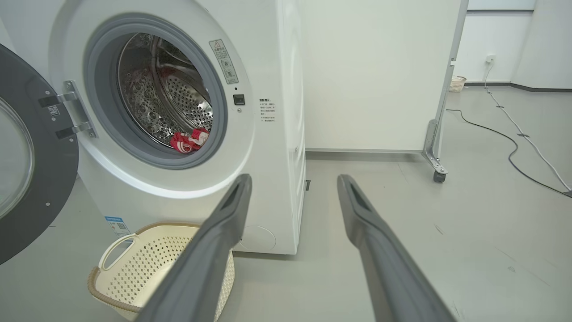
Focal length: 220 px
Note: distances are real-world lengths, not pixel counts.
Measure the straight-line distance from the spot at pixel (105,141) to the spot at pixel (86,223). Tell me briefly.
About 55.4 centimeters, straight-line.
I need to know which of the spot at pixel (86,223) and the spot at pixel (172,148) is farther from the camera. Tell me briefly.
The spot at pixel (86,223), by depth.
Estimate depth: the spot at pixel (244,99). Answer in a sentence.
That's 44.0 centimeters.
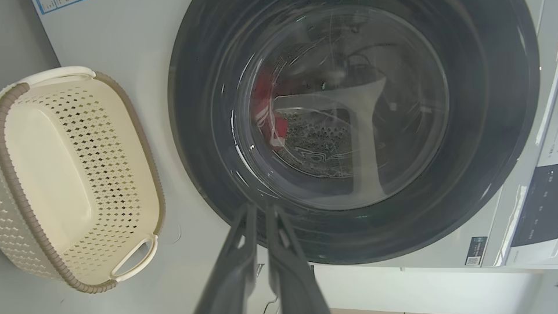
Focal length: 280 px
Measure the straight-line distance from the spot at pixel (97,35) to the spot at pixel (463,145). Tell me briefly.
About 56.1 centimeters, straight-line.
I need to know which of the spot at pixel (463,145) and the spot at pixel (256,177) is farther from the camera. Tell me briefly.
The spot at pixel (256,177), by depth.
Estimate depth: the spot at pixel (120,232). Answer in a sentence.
That's 47.1 centimeters.
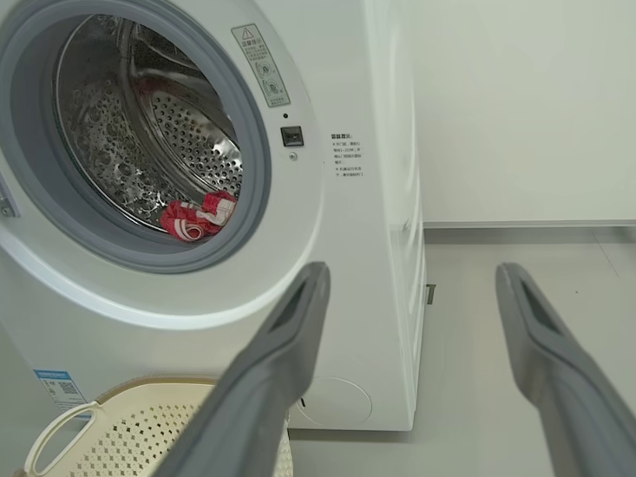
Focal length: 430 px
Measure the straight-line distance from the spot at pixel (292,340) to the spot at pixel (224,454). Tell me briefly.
About 2.7 centimeters, straight-line.
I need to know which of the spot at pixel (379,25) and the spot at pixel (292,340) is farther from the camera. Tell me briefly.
The spot at pixel (379,25), by depth.
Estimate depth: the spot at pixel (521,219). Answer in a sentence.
That's 102.8 centimeters.
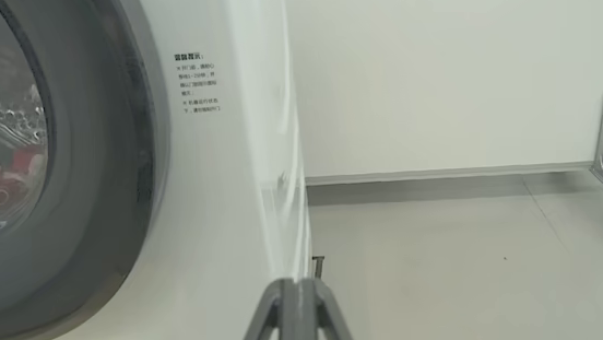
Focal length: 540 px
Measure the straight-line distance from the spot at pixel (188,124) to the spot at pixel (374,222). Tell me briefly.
About 74.7 centimeters, straight-line.
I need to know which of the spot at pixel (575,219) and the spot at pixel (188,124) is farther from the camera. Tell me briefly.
The spot at pixel (575,219), by depth.
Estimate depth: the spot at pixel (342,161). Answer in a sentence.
That's 111.7 centimeters.
